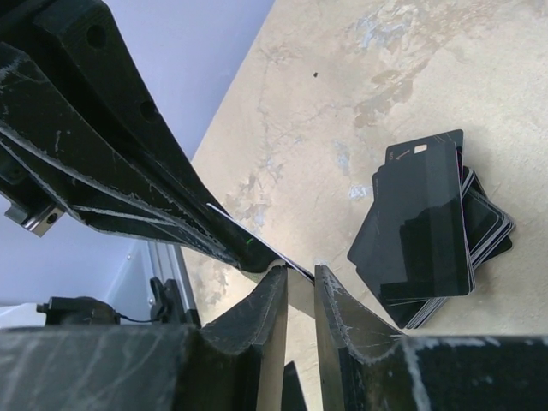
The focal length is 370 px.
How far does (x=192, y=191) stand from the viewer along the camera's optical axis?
16.8 centimetres

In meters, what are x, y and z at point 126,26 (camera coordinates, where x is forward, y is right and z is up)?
(0.495, -0.188, 0.230)

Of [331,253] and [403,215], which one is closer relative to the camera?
[403,215]

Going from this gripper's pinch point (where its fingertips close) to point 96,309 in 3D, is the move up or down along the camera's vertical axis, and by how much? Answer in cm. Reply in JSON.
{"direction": "down", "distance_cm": 8.0}

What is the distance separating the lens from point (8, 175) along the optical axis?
15.3 cm

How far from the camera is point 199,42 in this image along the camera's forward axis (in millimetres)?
537

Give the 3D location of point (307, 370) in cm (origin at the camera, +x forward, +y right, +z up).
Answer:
(28.5, 2.7, -12.8)

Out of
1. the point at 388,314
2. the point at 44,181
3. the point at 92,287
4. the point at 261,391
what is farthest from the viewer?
the point at 92,287

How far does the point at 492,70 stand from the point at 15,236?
679 mm

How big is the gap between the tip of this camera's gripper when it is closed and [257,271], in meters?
0.042

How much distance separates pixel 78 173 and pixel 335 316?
0.106 metres

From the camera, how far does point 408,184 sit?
0.705 ft

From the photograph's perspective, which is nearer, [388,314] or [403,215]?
[403,215]

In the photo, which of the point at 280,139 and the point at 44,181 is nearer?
the point at 44,181

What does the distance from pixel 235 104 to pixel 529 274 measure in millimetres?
417

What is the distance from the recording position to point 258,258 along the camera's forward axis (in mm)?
184

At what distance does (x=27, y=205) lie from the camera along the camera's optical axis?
0.177 meters

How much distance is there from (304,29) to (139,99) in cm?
32.0

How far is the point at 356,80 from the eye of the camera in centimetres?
32.2

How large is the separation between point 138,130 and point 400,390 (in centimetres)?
14.3

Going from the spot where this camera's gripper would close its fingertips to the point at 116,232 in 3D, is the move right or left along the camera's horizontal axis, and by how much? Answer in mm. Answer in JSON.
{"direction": "left", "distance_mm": 90}

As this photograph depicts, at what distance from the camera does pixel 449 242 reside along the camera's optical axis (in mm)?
186

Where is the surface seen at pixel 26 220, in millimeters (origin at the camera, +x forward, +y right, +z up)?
(180, -113, -7)

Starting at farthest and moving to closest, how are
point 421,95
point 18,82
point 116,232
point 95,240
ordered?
point 95,240 → point 421,95 → point 116,232 → point 18,82

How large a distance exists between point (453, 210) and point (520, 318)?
6.4 cm

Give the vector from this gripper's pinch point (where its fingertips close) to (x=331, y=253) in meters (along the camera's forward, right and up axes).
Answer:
(0.148, 0.036, -0.011)

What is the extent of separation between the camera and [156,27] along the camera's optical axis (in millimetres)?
507
